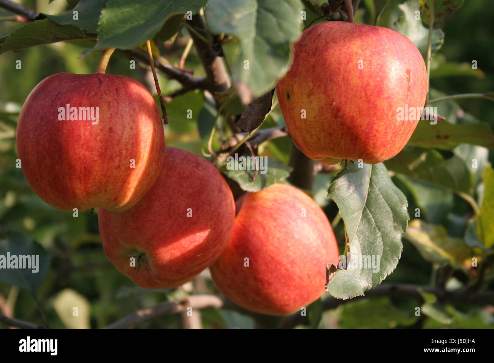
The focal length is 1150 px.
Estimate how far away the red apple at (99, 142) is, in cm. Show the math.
Edge pixels: (15, 142), (165, 142)
Physical size ≈ 7.0 cm
Apparent size = 165 - 15 = 150 px
Distance from the camera = focal length × physical size / apparent size = 1150 × 7.0 / 150 = 53.7 cm
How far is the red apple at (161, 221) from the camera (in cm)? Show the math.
Edge pixels: (118, 270), (222, 175)
Physical size ≈ 7.0 cm
Apparent size = √((222 - 118)² + (270 - 175)²) = 141 px
Distance from the camera = focal length × physical size / apparent size = 1150 × 7.0 / 141 = 57.1 cm
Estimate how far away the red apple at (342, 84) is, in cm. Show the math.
Edge pixels: (276, 90), (428, 90)
Physical size ≈ 7.0 cm
Apparent size = 428 - 276 = 152 px
Distance from the camera = focal length × physical size / apparent size = 1150 × 7.0 / 152 = 53.0 cm
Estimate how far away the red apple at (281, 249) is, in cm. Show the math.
Edge pixels: (304, 192), (254, 312)
Physical size ≈ 6.8 cm
Apparent size = √((304 - 254)² + (312 - 192)²) = 130 px
Distance from the camera = focal length × physical size / apparent size = 1150 × 6.8 / 130 = 60.2 cm
